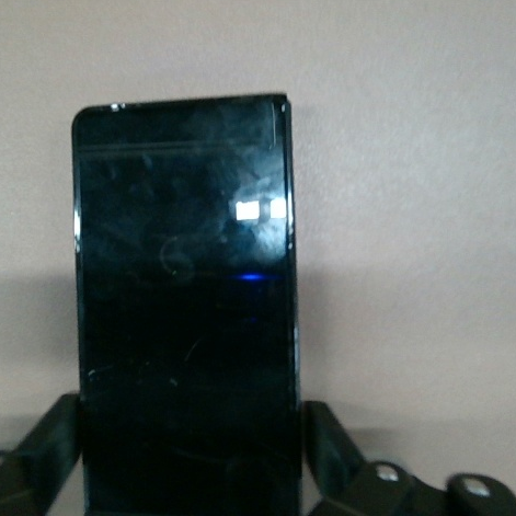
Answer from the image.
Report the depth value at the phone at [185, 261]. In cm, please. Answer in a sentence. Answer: It's about 13.0 cm away.
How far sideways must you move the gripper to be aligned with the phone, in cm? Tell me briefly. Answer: About 0.2 cm to the left, I think.
